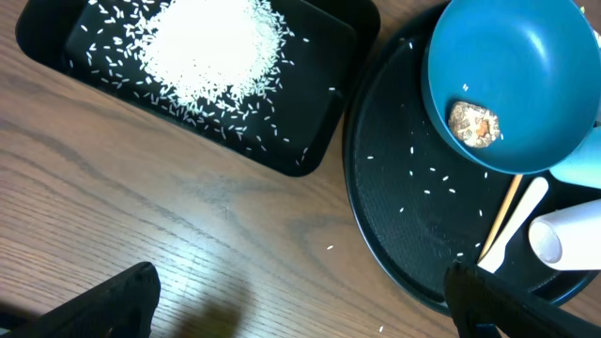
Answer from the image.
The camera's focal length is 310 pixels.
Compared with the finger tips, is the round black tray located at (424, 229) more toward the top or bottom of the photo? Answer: Top.
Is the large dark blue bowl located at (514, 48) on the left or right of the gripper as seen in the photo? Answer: Right.
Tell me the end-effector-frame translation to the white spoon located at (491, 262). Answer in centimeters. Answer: 21.3 cm to the right / 17.3 cm down / 19.1 cm forward.
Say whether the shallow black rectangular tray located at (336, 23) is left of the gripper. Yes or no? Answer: No.
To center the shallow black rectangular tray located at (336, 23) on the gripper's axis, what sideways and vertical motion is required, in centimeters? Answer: 3.5 cm to the right / 7.0 cm up.
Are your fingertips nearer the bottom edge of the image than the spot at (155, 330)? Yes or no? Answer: No.
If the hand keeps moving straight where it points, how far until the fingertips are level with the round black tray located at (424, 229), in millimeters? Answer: ~201 mm.
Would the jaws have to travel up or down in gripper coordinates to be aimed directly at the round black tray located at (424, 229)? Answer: Down.
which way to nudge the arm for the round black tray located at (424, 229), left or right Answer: Right.
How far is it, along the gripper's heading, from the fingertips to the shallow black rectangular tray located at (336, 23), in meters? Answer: ~0.288 m.
